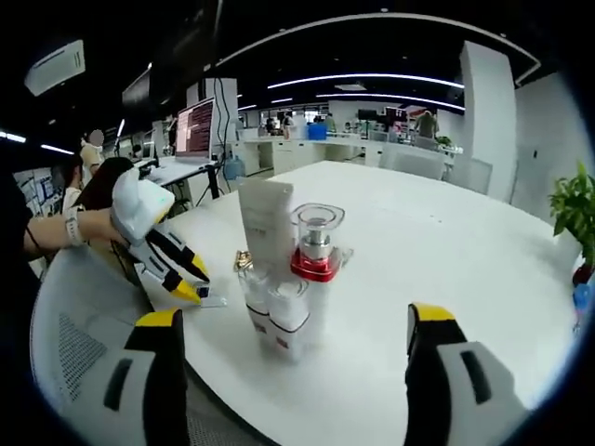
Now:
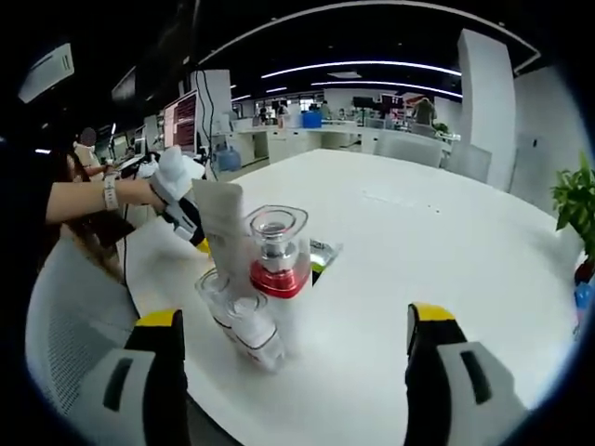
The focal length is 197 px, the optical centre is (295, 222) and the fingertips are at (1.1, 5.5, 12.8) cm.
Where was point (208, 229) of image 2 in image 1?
[250, 223]
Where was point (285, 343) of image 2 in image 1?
[310, 333]
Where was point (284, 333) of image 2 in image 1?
[311, 321]
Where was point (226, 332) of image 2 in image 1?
[256, 320]
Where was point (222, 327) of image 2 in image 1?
[254, 314]
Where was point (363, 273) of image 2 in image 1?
[373, 276]
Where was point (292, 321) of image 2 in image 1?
[318, 311]
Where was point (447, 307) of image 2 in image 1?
[447, 307]
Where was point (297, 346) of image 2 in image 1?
[319, 337]
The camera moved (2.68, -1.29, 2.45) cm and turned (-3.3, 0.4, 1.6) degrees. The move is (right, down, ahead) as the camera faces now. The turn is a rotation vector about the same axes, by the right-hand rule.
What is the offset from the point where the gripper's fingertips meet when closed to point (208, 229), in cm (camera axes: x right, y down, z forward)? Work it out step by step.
Same point in image 1: (250, 223)
Lens distortion: too large to triangulate
Depth ~ 14.3 cm
Right of the camera ~ -6.8 cm
Down from the camera ~ 0.5 cm
From the fingertips = (right, down, depth) - fingertips = (-6.8, 0.5, 14.3) - (1.1, 5.5, 12.8) = (-7.9, -5.0, 1.5) cm
If I closed now, would that point be between the fingertips? no
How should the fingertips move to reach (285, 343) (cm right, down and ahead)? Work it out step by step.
Same point in image 1: (310, 333)
Lens distortion: too large to triangulate
Depth ~ 16.0 cm
Right of the camera ~ -0.9 cm
Down from the camera ~ 11.4 cm
From the fingertips = (right, down, depth) - fingertips = (-0.9, 11.4, 16.0) - (1.1, 5.5, 12.8) = (-2.0, 5.9, 3.2) cm
If I closed now, would that point be between the fingertips? no
